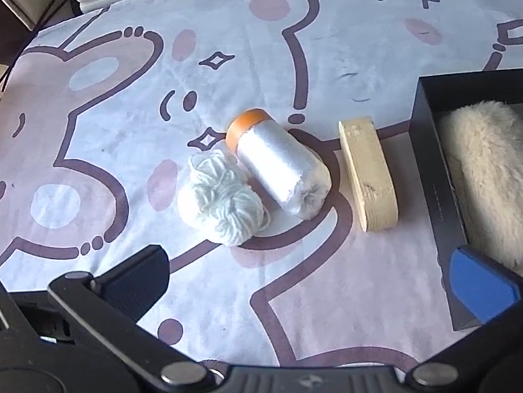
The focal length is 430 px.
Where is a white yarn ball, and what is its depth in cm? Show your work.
Position in the image: (220, 205)
Opposite edges: (183, 221), (247, 181)
Span in the image = sqrt((247 - 183)^2 + (221 - 181)^2) = 75 px
Actual span: about 5.6 cm
Depth = focal length * actual span / span in the image = 430 * 5.6 / 75 = 32.1 cm
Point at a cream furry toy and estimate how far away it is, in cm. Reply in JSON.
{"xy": [502, 173], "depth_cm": 25.0}
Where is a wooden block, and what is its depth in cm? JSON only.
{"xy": [368, 182], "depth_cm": 29.1}
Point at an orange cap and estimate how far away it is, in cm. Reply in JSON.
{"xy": [246, 124], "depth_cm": 33.2}
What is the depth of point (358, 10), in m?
0.457
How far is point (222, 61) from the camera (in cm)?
42.9
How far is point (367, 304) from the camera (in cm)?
28.3
